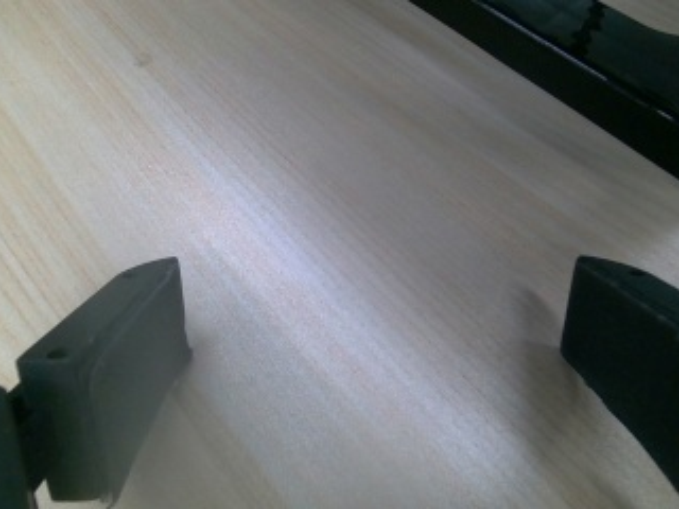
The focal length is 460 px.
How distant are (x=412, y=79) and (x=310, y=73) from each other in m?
0.031

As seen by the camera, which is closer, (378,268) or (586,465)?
(586,465)

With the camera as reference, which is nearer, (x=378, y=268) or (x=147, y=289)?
(x=147, y=289)

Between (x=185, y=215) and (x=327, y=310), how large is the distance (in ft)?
0.150

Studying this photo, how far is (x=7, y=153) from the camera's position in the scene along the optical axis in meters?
0.130

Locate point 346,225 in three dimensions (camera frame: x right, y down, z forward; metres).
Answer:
(0.002, -0.007, 0.117)

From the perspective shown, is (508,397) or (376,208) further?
(376,208)

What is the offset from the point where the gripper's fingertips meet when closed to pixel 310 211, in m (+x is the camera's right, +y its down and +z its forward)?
(-0.015, -0.018, 0.007)

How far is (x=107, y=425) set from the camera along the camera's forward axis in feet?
0.193

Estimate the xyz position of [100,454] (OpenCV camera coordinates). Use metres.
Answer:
(-0.030, 0.025, 0.058)

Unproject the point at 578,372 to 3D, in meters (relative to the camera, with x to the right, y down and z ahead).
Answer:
(0.049, 0.024, 0.096)

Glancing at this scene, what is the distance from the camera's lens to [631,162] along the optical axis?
0.410 feet

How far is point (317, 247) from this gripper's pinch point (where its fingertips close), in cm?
1.5

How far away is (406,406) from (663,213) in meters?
0.083

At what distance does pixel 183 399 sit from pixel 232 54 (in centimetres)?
10.8

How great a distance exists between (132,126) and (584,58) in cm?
12.9

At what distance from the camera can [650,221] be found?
4.57 inches

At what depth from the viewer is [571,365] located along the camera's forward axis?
0.098m

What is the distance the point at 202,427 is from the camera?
95 mm

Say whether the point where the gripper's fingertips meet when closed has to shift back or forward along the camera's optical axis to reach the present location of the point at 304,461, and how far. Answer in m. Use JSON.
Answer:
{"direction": "back", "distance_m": 0.021}

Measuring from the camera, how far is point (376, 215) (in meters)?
0.118

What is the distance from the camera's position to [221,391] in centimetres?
9.9

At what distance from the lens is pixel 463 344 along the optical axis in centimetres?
10.2

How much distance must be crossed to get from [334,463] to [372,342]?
0.026 meters

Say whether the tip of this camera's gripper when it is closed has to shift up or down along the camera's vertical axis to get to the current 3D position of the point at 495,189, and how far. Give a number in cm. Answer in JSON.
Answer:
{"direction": "up", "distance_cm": 2.3}

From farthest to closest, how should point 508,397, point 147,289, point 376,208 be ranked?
point 376,208 > point 508,397 > point 147,289

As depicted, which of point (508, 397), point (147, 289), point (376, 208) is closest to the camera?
point (147, 289)
